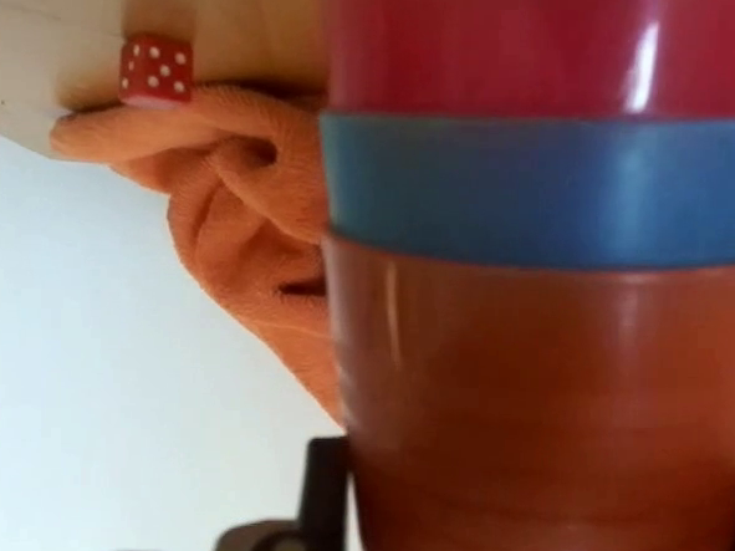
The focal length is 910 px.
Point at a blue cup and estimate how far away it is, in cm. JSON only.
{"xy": [500, 193], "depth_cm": 10.9}
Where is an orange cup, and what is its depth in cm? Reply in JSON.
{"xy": [561, 392], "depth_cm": 11.8}
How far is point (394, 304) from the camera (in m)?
0.124
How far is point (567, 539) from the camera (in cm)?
12.9
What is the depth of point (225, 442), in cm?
61.4
